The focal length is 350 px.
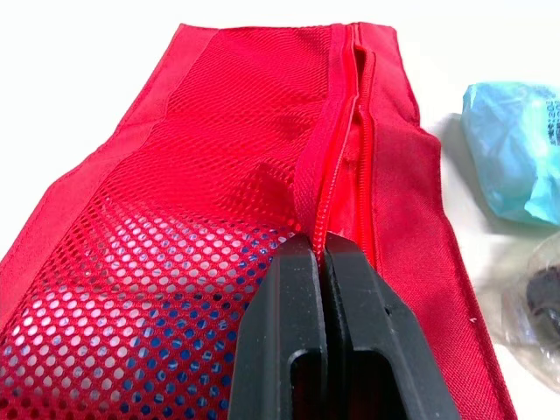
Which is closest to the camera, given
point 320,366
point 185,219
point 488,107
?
point 320,366

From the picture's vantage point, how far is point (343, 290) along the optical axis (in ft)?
0.209

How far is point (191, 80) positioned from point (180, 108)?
0.085 ft

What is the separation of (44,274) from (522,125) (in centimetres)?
20.2

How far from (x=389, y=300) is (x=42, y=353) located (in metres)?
0.091

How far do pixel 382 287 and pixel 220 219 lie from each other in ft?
0.217

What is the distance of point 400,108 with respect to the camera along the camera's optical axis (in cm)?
18.7

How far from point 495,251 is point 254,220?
3.83 inches

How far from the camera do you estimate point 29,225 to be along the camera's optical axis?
13.9cm

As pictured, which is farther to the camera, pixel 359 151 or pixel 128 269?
pixel 359 151

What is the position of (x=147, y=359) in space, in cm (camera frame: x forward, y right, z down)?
(8.9, -3.5, 3.9)

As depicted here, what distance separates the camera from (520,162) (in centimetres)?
14.9

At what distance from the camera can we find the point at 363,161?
146mm

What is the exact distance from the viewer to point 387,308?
0.062 metres

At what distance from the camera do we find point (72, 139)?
0.201m

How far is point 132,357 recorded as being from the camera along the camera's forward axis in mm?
89

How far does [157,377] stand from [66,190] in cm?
10.2

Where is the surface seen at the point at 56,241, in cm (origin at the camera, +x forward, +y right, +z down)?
(12.1, -8.0, 1.1)

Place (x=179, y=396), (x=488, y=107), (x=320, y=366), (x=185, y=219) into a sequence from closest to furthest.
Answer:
(x=320, y=366), (x=179, y=396), (x=185, y=219), (x=488, y=107)

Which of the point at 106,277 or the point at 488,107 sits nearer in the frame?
the point at 106,277

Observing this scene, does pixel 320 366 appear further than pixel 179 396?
No

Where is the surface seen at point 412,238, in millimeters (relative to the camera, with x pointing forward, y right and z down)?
(132, 51, 11)

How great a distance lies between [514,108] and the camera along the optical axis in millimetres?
161
